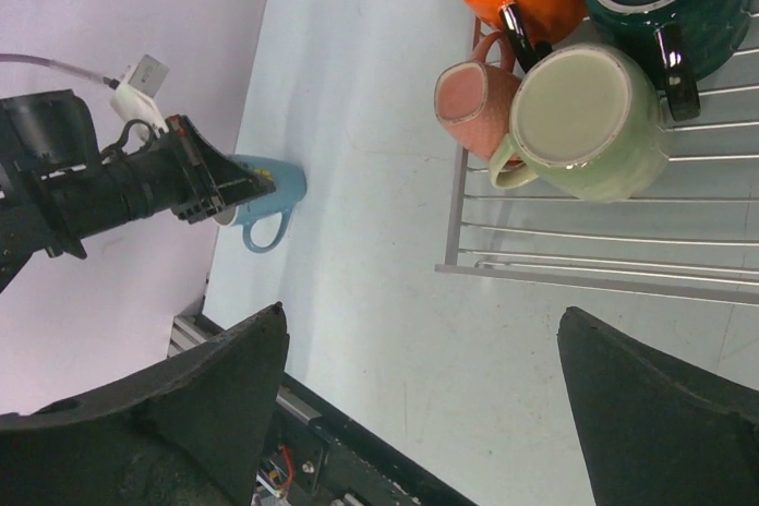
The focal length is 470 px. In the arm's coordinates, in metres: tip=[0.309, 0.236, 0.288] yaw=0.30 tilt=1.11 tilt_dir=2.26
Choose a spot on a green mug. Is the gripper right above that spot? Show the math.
Green mug: at (682, 35)
Where the gripper would land: (635, 308)
Error right in the picture ≈ 0.057 m
Error up in the picture ≈ 0.151 m
Picture right, in the arm's axes = (cos(yaw), sin(yaw)) = (cos(0.30), sin(0.30)) = (0.955, 0.296)
Picture up, in the arm's axes = (-sin(yaw), cos(yaw)) = (-0.296, 0.955)
Move = error right × picture right + error up × picture up = 0.057 × (0.955, 0.296) + 0.151 × (-0.296, 0.955) = (0.010, 0.161) m
New position = tip + move = (0.309, 0.236) + (0.010, 0.161) = (0.319, 0.397) m
Length of the move = √(0.010² + 0.161²) = 0.161 m
Lined up (within 0.02 m)? 0.161 ≥ 0.02, so no
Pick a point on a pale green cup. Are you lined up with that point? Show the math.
Pale green cup: at (588, 136)
Where the gripper would land: (635, 308)
Error right in the picture ≈ 0.010 m, ignoring height (the point only appears left of the landing spot because of the viewpoint)
Error up in the picture ≈ 0.099 m
Picture right, in the arm's axes = (cos(yaw), sin(yaw)) = (cos(0.30), sin(0.30)) = (0.955, 0.296)
Picture up, in the arm's axes = (-sin(yaw), cos(yaw)) = (-0.296, 0.955)
Move = error right × picture right + error up × picture up = 0.010 × (0.955, 0.296) + 0.099 × (-0.296, 0.955) = (-0.020, 0.098) m
New position = tip + move = (0.309, 0.236) + (-0.020, 0.098) = (0.289, 0.334) m
Length of the move = √((-0.020)² + 0.098²) = 0.100 m
Lined up (within 0.02 m)? 0.100 ≥ 0.02, so no
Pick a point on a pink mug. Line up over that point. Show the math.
Pink mug: at (476, 86)
Where the gripper would land: (635, 308)
Error right in the picture ≈ -0.063 m
Error up in the picture ≈ 0.147 m
Picture right, in the arm's axes = (cos(yaw), sin(yaw)) = (cos(0.30), sin(0.30)) = (0.955, 0.296)
Picture up, in the arm's axes = (-sin(yaw), cos(yaw)) = (-0.296, 0.955)
Move = error right × picture right + error up × picture up = -0.063 × (0.955, 0.296) + 0.147 × (-0.296, 0.955) = (-0.104, 0.122) m
New position = tip + move = (0.309, 0.236) + (-0.104, 0.122) = (0.205, 0.358) m
Length of the move = √((-0.104)² + 0.122²) = 0.160 m
Lined up to begin with (within 0.02 m)? 0.160 ≥ 0.02, so no
